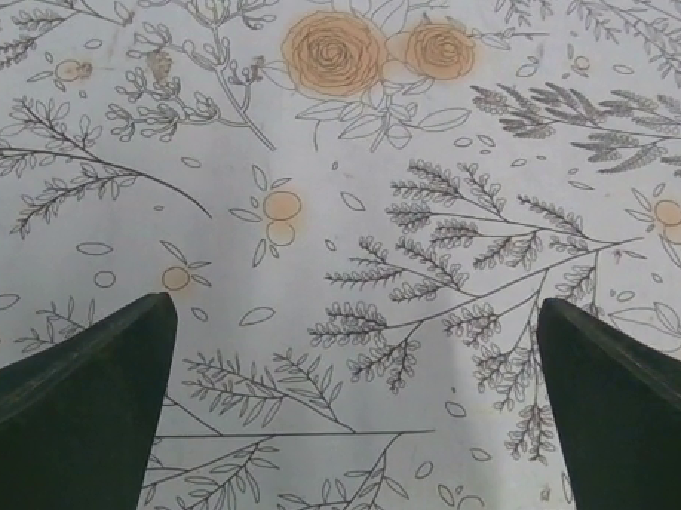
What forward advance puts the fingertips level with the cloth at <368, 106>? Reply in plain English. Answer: About 4.1 in.
